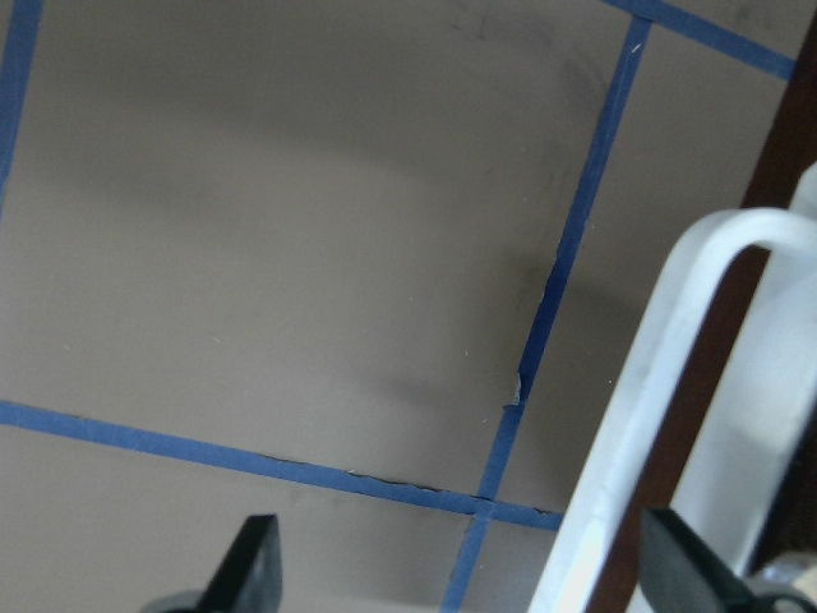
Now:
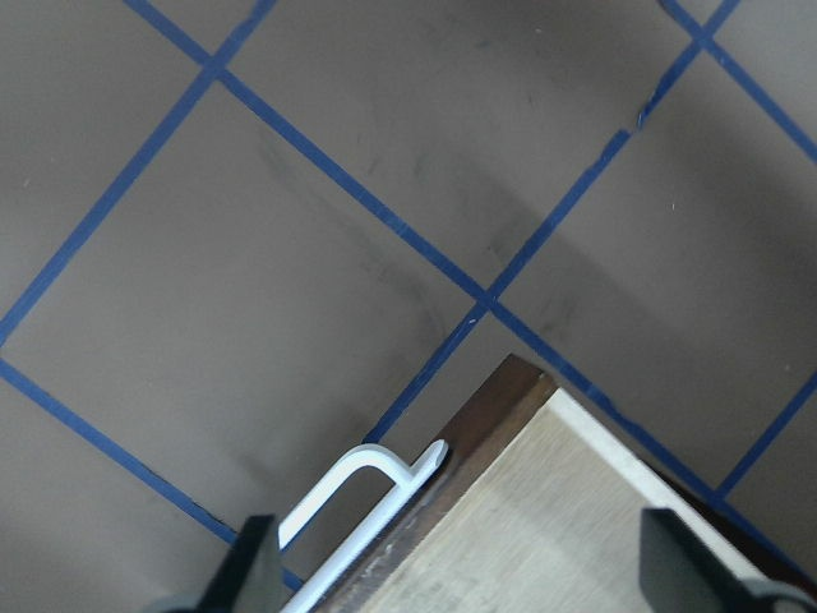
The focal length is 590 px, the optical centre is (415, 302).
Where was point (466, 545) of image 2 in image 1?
out of view
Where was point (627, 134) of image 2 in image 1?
out of view
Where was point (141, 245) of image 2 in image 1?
[104, 132]
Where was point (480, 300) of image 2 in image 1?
[637, 10]
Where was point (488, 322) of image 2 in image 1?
[658, 40]
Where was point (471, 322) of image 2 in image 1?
[635, 50]
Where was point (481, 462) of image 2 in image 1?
out of view
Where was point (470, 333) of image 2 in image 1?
[639, 69]
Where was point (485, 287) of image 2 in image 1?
out of view
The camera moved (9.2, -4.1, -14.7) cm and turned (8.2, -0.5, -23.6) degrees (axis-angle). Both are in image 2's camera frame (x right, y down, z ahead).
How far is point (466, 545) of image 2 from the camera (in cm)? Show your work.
In image 1: out of view, so can't triangulate
Depth: about 30.9 cm
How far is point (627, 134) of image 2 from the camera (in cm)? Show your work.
In image 1: out of view, so can't triangulate
Depth: about 42.1 cm
